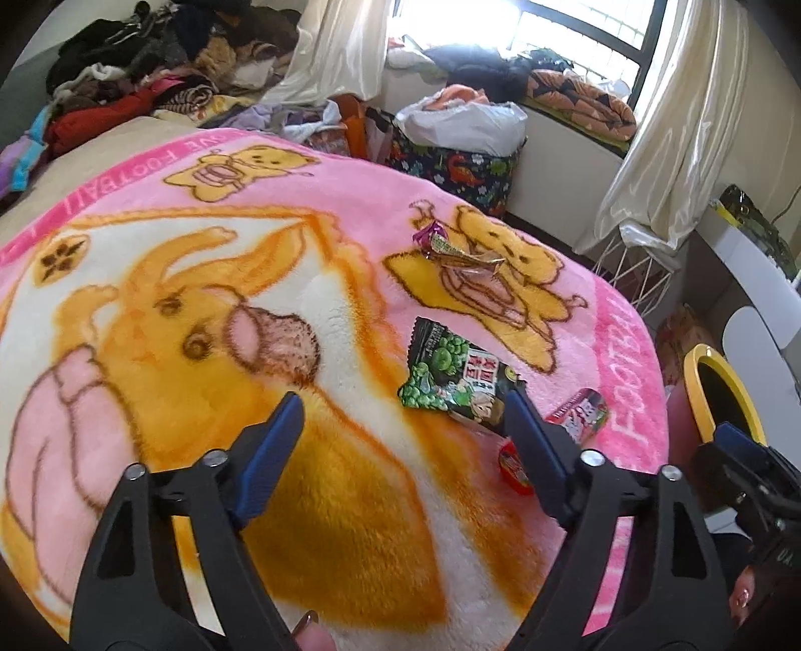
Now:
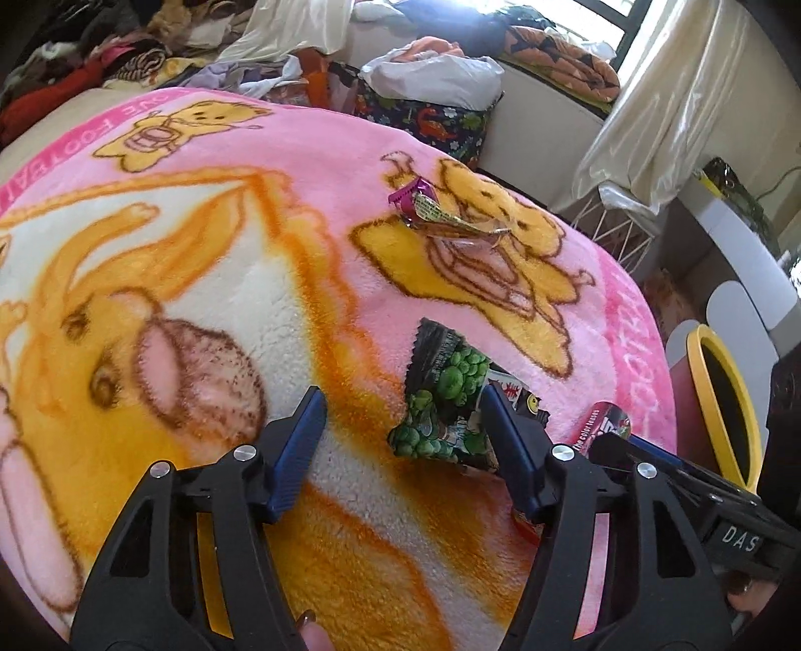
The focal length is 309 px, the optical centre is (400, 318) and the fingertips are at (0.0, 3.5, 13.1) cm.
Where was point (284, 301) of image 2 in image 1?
[336, 296]
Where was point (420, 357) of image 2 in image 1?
[417, 340]
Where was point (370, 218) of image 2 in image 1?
[398, 250]
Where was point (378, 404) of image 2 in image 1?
[396, 368]
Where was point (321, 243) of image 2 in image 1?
[362, 265]
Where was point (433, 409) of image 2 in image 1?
[430, 376]
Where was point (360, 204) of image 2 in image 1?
[391, 240]
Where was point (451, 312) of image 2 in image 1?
[455, 318]
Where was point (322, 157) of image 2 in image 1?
[362, 203]
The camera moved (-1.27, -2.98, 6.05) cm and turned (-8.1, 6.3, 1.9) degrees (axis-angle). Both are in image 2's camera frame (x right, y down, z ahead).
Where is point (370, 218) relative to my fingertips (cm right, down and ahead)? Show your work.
In image 1: (398, 250)
Lens distortion: too large to triangulate
Depth ≈ 18.0 cm
Right of the camera ≈ -1.8 cm
Down from the camera ≈ -6.1 cm
Offset = (right, down, depth) − fingertips = (-1.8, -6.1, 18.0) − (0.0, 3.5, 13.1) = (-1.8, -9.6, 4.9) cm
Would closing now pinch that exact spot? no
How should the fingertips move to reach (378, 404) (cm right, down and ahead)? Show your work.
In image 1: (396, 368)
Lens distortion: small
Without the rotation = (396, 368) rotated by (8.1, -6.3, -1.9) degrees = (363, 325)
Shift in y = 325 − 404 = -79 px
Pixels from centre = 325 − 318 = 7 px
Depth = (focal length × move down − pixels from centre × move ahead) ÷ shift = (309 × (-2.98) − 7 × 6.05) ÷ (-79) = (-920.82 − 42.35) ÷ (-79) = -963.17 ÷ (-79) = 12.2 cm
Right of the camera = (x − centre x) × depth ÷ focal length = (378 − 400) × 12.2 ÷ 309 = -0.9 cm
Down from the camera = (y − centre y) × depth ÷ focal length = (404 − 318) × 12.2 ÷ 309 = 3.4 cm
Offset = (right, down, depth) − fingertips = (-0.9, 3.4, 12.2) − (0.0, 3.5, 13.1) = (-0.9, -0.1, -0.9) cm
Would closing now pinch that exact spot? yes
